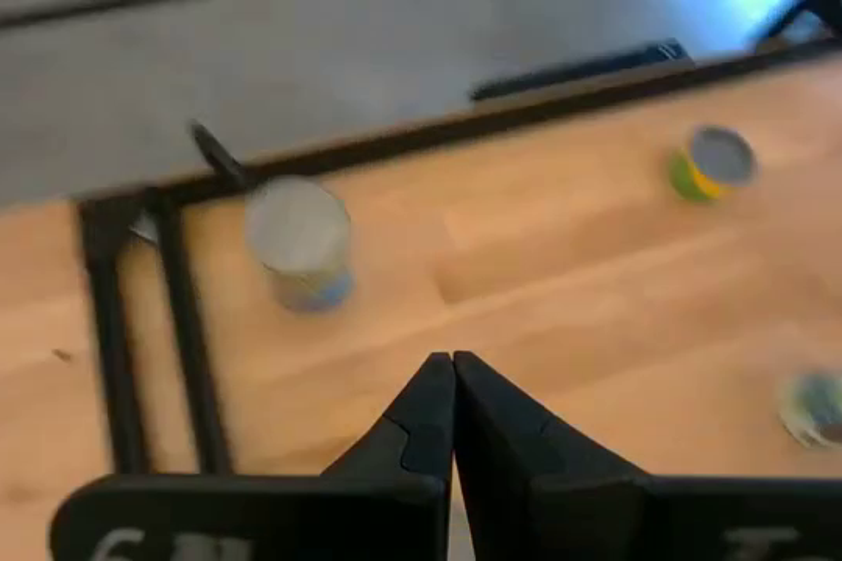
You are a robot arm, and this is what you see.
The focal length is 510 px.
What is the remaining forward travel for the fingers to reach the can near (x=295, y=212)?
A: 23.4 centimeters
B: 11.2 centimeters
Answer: A
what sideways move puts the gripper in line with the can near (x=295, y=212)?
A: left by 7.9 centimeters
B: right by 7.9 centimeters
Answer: A
